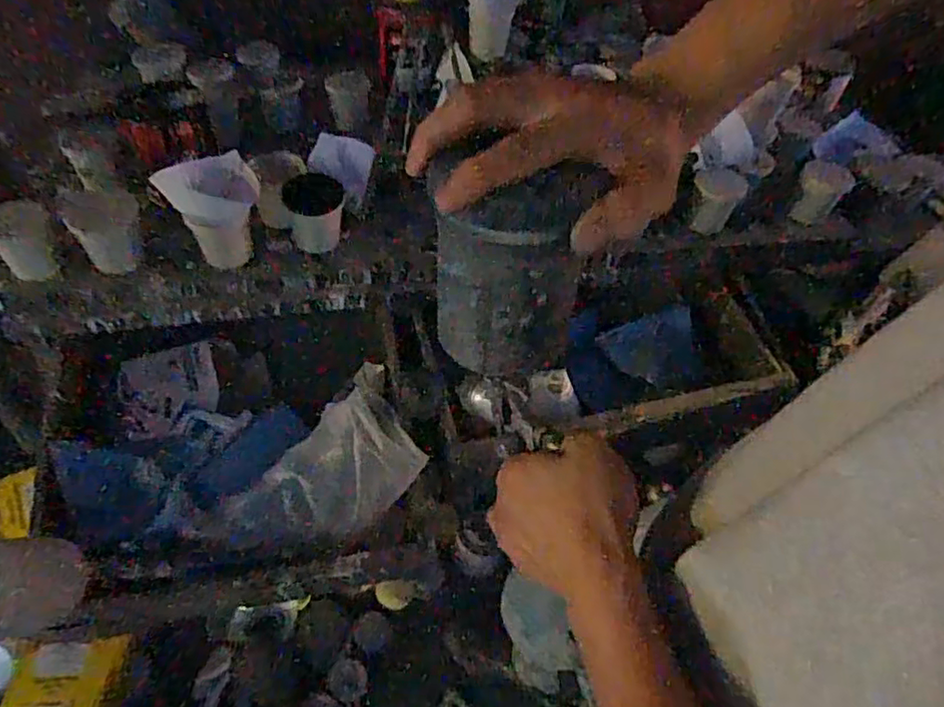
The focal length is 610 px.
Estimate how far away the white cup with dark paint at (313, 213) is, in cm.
78.8
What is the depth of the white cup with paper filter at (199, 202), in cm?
74.7
